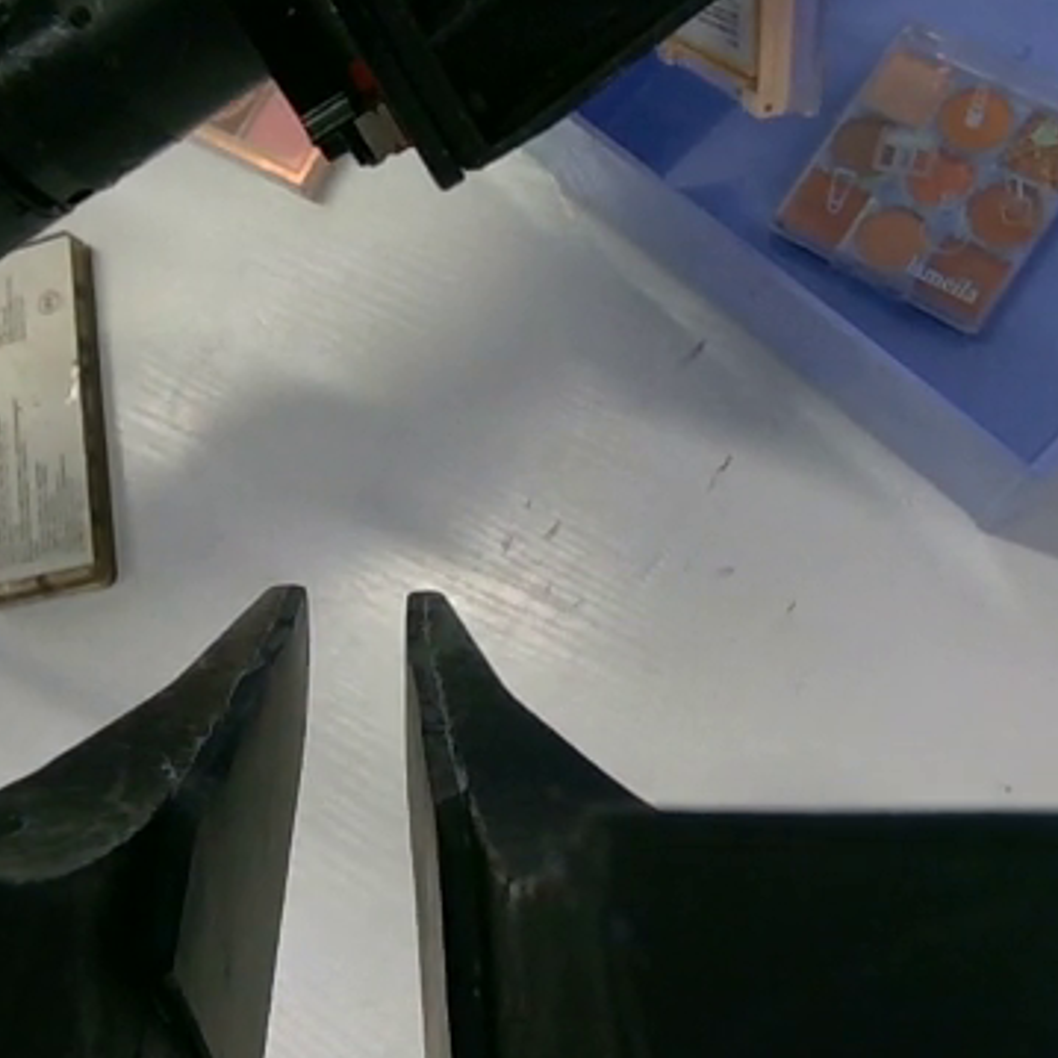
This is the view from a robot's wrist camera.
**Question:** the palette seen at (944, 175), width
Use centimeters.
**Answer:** 6.6 cm.

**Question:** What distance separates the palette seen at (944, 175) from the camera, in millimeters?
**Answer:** 322 mm.

